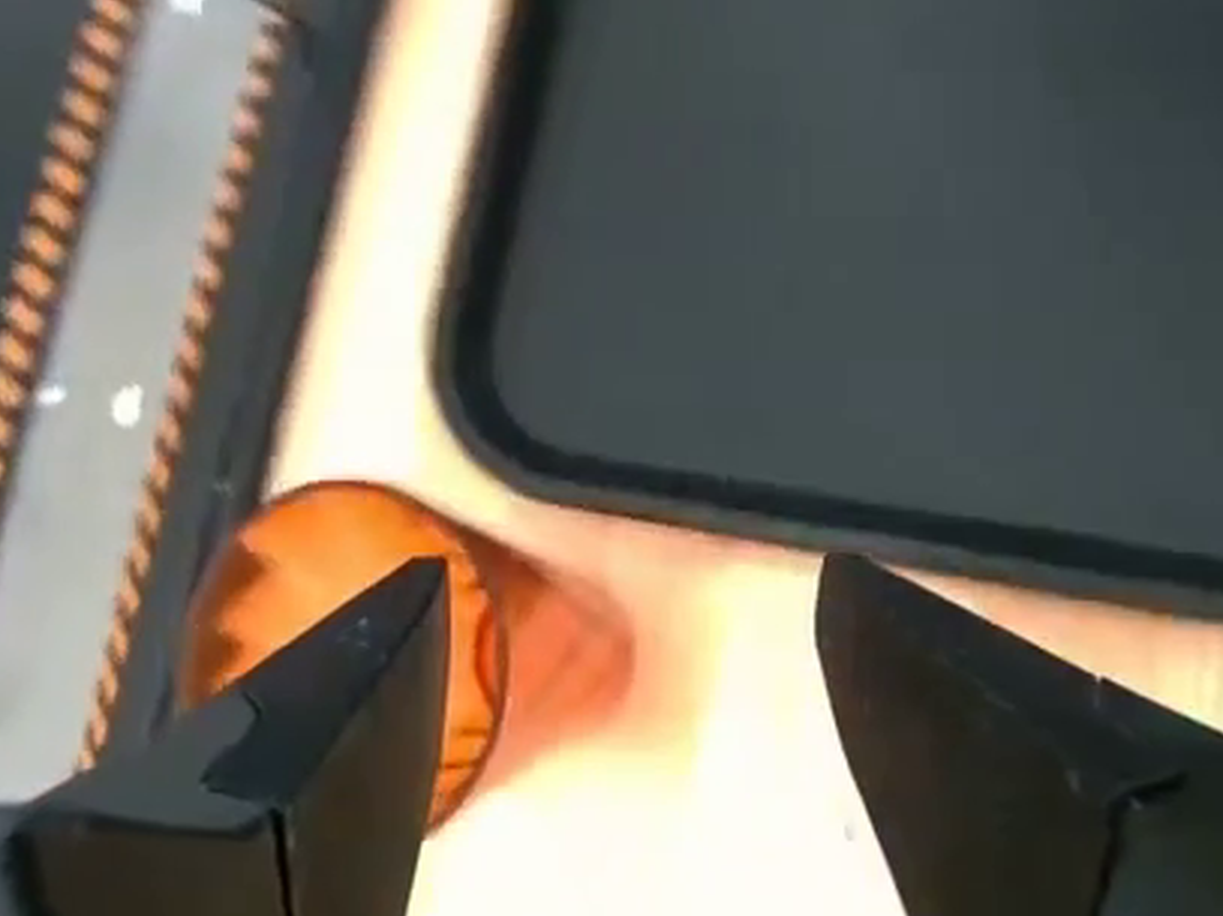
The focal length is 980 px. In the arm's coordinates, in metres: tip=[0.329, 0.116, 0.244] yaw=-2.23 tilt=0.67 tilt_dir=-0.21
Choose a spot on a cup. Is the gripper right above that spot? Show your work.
Cup: at (286, 578)
Spot straight below the gripper: (833, 649)
Error right in the picture ≈ -0.125 m
Error up in the picture ≈ 0.017 m
Picture right, in the arm's axes = (cos(yaw), sin(yaw)) = (cos(-2.23), sin(-2.23)) = (-0.612, -0.790)
Picture up, in the arm's axes = (-sin(yaw), cos(yaw)) = (0.790, -0.612)
Move = error right × picture right + error up × picture up = -0.125 × (-0.612, -0.790) + 0.017 × (0.790, -0.612) = (0.090, 0.088) m
Target = tip + move = (0.329, 0.116) + (0.090, 0.088) = (0.419, 0.204) m
Distance to move = √(0.090² + 0.088²) = 0.126 m
Lined up (within 0.02 m)? 0.126 ≥ 0.02, so no
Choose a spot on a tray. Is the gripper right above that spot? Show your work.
Tray: at (951, 214)
Spot straight below the gripper: (833, 649)
Error right in the picture ≈ 0.053 m
Error up in the picture ≈ 0.155 m
Picture right, in the arm's axes = (cos(yaw), sin(yaw)) = (cos(-2.23), sin(-2.23)) = (-0.612, -0.790)
Picture up, in the arm's axes = (-sin(yaw), cos(yaw)) = (0.790, -0.612)
Move = error right × picture right + error up × picture up = 0.053 × (-0.612, -0.790) + 0.155 × (0.790, -0.612) = (0.090, -0.137) m
Target = tip + move = (0.329, 0.116) + (0.090, -0.137) = (0.419, -0.021) m
Distance to move = √(0.090² + (-0.137)²) = 0.164 m
Lined up (within 0.02 m)? 0.164 ≥ 0.02, so no
